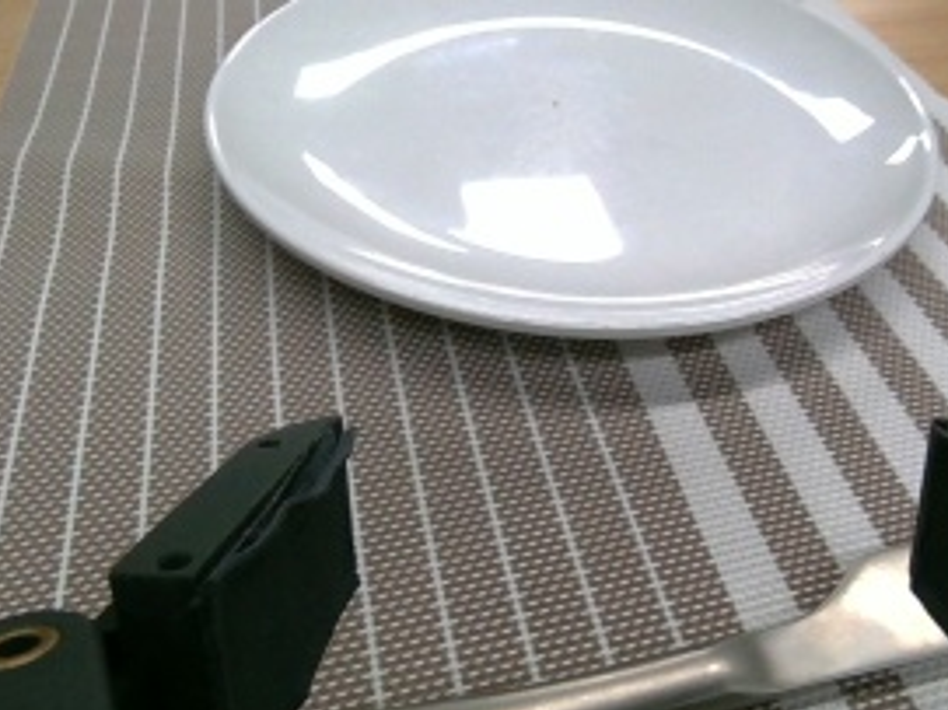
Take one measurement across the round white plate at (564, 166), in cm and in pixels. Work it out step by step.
Real size ≈ 18.0 cm
Edges: (218, 169), (935, 169)
Size in pixels = 935 − 218 = 717 px
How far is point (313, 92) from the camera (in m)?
0.222
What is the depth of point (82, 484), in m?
0.146
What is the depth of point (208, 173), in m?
0.212
